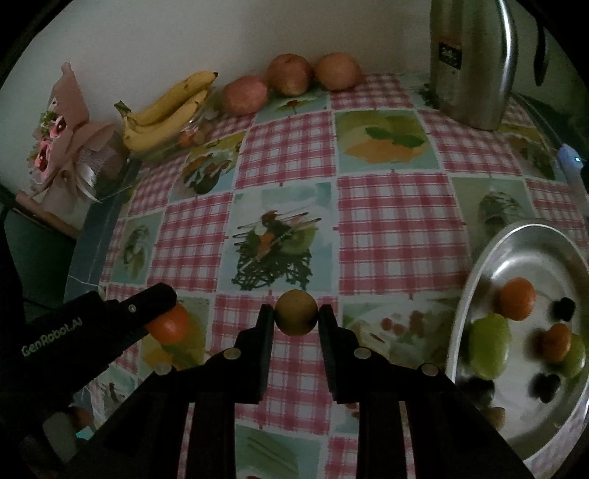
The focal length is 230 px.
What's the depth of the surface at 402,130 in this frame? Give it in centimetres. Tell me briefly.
Around 22.5 cm.
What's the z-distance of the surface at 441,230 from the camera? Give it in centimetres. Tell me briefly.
17.6 cm, roughly.
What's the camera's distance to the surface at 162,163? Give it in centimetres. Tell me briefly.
The camera is 35.9 cm from the surface at 162,163.
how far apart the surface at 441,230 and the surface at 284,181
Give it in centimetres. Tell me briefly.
~17.4 cm
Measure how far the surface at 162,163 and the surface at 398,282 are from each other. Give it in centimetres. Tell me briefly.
43.5 cm or so.
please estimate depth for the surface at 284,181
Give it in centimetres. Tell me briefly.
Roughly 24.7 cm.
